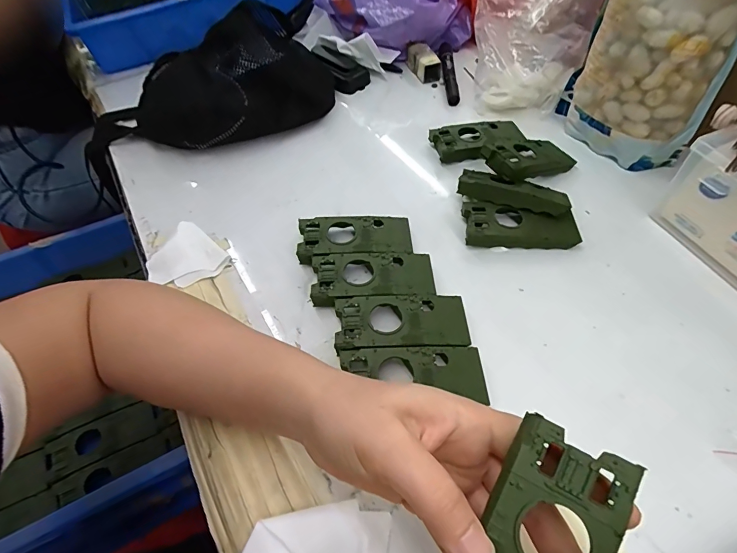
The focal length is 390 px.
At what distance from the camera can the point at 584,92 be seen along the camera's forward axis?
429 mm

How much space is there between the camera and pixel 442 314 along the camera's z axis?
0.32 m

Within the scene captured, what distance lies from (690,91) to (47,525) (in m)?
0.69

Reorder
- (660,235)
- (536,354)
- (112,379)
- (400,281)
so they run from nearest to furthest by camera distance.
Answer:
(112,379) → (536,354) → (400,281) → (660,235)

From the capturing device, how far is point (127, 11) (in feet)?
1.75

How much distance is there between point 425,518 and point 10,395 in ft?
0.74

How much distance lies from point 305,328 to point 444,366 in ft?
0.39

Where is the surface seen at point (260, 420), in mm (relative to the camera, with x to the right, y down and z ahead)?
(-65, 87, 237)

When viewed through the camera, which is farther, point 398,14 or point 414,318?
point 398,14

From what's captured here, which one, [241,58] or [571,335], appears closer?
[571,335]

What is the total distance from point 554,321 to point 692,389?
0.338ft

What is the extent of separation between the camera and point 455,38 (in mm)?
581

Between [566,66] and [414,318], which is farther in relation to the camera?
[566,66]

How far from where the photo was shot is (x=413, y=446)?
16.2 centimetres

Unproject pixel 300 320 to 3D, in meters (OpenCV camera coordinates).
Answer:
(-0.058, 0.038, 0.338)

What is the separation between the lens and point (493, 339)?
0.31 metres

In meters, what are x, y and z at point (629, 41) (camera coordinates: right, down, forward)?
(0.246, -0.222, 0.372)

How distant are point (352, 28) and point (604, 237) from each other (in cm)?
44.3

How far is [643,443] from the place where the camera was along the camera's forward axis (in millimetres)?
268

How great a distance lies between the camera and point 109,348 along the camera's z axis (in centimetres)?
25.6

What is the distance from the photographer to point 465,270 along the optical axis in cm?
35.4

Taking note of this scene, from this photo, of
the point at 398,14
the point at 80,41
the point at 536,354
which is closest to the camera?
the point at 536,354

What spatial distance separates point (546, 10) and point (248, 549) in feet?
2.14
